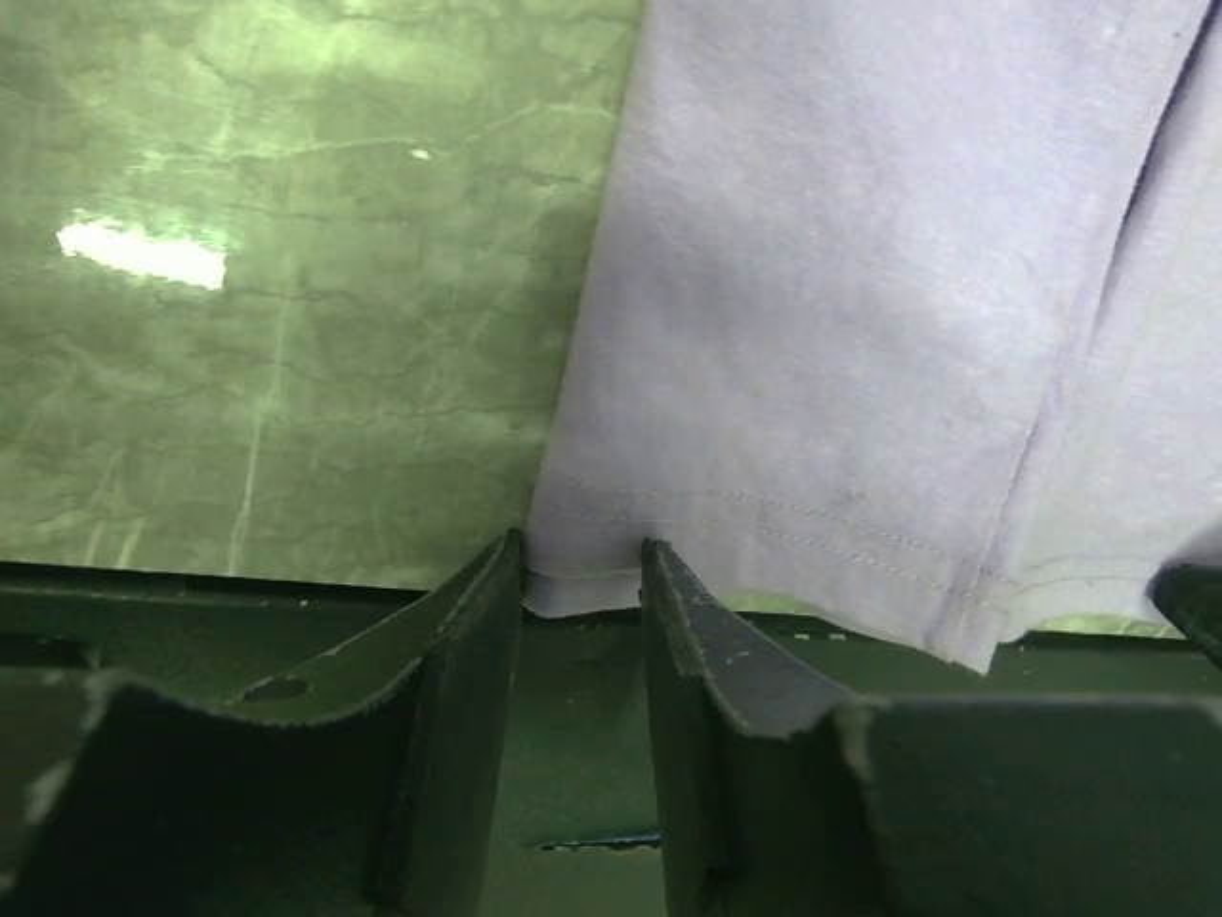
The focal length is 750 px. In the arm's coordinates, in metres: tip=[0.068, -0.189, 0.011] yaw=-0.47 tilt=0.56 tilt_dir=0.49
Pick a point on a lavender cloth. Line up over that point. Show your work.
Lavender cloth: at (860, 329)
Where the gripper would land: (572, 541)
Error right in the image ≈ 0.060 m
Error up in the image ≈ 0.041 m
Image right, in the arm's axes = (cos(yaw), sin(yaw)) = (cos(-0.47), sin(-0.47)) = (0.892, -0.453)
Image up, in the arm's axes = (-sin(yaw), cos(yaw)) = (0.453, 0.892)
Move = error right × image right + error up × image up = 0.060 × (0.892, -0.453) + 0.041 × (0.453, 0.892) = (0.072, 0.009) m
Target = tip + move = (0.068, -0.189) + (0.072, 0.009) = (0.140, -0.180) m
Distance to move = √(0.072² + 0.009²) = 0.073 m
Lined up before moving (within 0.02 m)? 0.073 ≥ 0.02, so no
